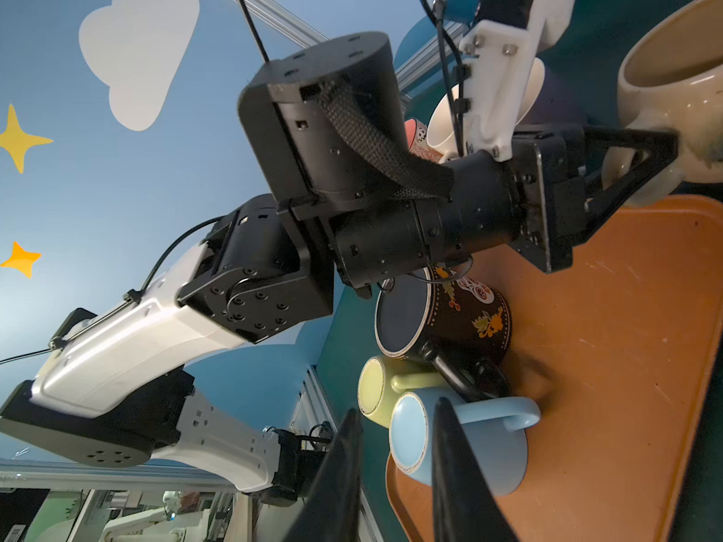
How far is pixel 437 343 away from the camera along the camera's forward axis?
0.951 feet

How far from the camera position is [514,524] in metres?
0.27

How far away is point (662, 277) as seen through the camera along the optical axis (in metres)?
0.22

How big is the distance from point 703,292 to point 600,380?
9.0 cm

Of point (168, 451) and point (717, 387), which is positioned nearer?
point (717, 387)

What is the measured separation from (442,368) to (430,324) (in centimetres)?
3.8

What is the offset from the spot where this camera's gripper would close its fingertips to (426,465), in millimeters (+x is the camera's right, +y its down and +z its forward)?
(46, 98, 148)

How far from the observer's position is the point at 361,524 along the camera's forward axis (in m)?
0.46

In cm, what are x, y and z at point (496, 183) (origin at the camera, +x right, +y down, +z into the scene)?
(7.6, -4.6, 16.2)

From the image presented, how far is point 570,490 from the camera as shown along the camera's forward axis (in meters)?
0.24

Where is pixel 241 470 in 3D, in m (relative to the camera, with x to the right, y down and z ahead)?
(-0.158, 0.245, 0.429)

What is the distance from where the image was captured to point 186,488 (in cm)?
75.4

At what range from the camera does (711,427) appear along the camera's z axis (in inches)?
7.05

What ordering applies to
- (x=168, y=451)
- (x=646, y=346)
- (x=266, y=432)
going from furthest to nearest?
1. (x=266, y=432)
2. (x=168, y=451)
3. (x=646, y=346)

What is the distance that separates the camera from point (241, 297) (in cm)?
17.5

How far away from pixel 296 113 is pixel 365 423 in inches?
19.75

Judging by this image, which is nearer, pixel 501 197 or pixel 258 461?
pixel 501 197

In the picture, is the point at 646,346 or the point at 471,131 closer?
the point at 471,131

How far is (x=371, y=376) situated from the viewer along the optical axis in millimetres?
348

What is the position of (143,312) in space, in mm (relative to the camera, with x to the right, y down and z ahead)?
(-141, 24, 209)

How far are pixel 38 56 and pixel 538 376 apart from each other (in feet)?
3.00

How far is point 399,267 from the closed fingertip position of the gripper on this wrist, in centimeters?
9.2

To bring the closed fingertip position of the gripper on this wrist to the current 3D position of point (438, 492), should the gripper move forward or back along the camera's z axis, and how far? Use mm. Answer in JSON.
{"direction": "back", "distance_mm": 20}

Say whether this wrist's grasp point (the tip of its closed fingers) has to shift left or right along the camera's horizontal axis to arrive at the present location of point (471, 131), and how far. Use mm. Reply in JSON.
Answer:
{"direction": "right", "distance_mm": 59}

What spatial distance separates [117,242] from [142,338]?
0.58 m

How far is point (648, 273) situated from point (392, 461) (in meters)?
0.36

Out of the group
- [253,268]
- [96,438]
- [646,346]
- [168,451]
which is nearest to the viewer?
[253,268]
